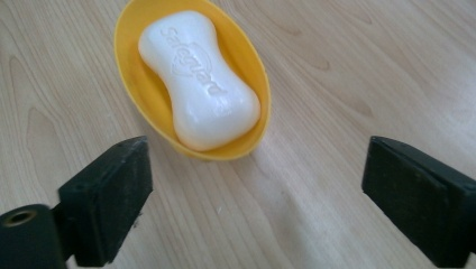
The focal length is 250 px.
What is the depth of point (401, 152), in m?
0.08
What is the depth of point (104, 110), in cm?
19.3
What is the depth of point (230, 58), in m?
0.16
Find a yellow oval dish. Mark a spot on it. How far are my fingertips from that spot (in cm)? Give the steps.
Where the fingertips would meet: at (256, 148), depth ≈ 11.2 cm
Yellow oval dish: at (253, 79), depth ≈ 15.3 cm
Ahead = object depth − fingertip depth = 15.3 − 11.2 = 4.1 cm
Right of the fingertips ≈ 0.1 cm
Down from the fingertips ≈ -4.1 cm
Straight-line distance = √(ahead² + right² + down²) = √(4.1² + 0.1² + (-4.1)²) = 5.8 cm
